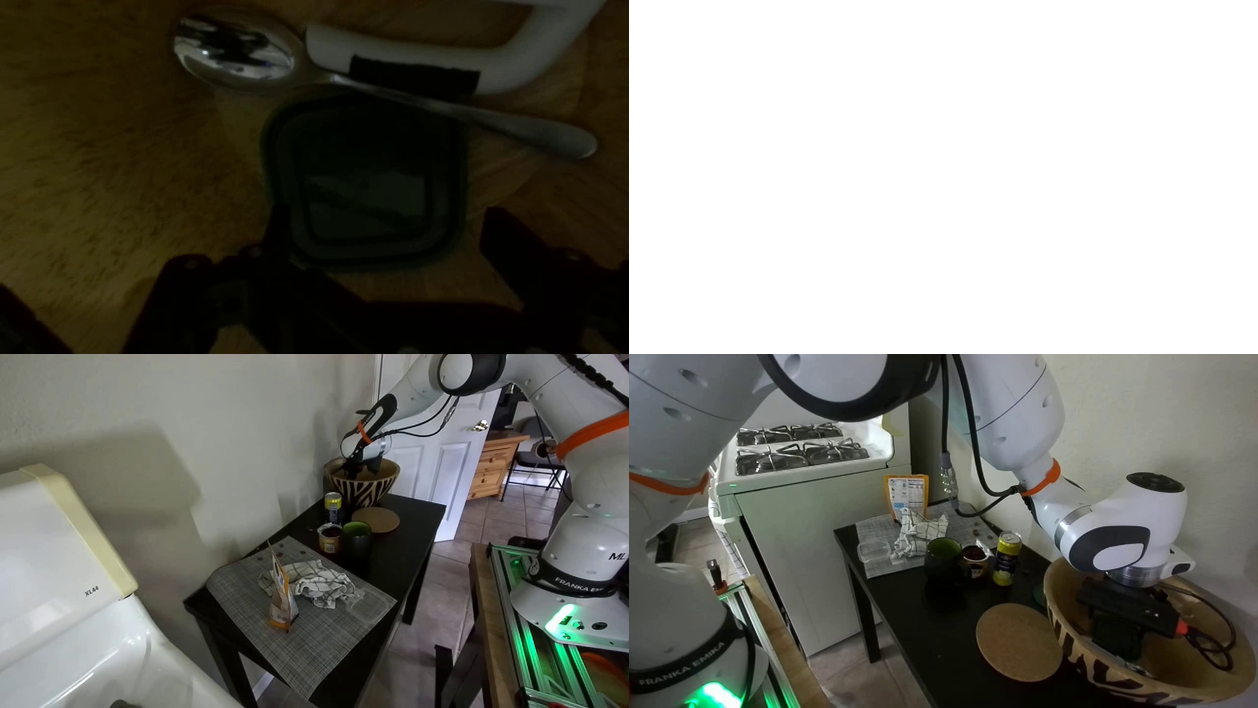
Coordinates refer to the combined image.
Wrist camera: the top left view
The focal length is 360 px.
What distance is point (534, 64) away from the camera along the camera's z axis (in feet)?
0.427

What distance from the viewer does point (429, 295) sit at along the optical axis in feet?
0.550

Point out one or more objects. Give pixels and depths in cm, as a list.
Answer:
- green lid (363, 197): 17.2 cm
- spoon (393, 94): 14.9 cm

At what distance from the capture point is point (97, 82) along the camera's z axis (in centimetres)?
13.0

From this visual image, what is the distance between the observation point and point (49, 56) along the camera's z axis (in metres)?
0.113

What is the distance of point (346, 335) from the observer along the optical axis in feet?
0.244

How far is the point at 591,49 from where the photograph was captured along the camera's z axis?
0.137 meters

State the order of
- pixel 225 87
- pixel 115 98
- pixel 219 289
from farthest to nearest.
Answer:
pixel 225 87
pixel 115 98
pixel 219 289

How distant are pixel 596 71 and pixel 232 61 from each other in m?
0.143

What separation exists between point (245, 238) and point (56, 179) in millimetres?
86

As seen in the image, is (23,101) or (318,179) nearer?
(23,101)

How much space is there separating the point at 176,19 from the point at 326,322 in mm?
131

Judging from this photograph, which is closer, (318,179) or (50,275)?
(50,275)

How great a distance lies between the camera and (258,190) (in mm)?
194

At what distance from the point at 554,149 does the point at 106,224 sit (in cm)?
18.4

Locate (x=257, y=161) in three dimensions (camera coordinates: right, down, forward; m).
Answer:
(-0.031, -0.009, 0.187)

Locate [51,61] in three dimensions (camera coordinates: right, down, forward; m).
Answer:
(-0.084, -0.037, 0.114)

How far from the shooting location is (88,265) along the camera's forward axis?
5.28 inches
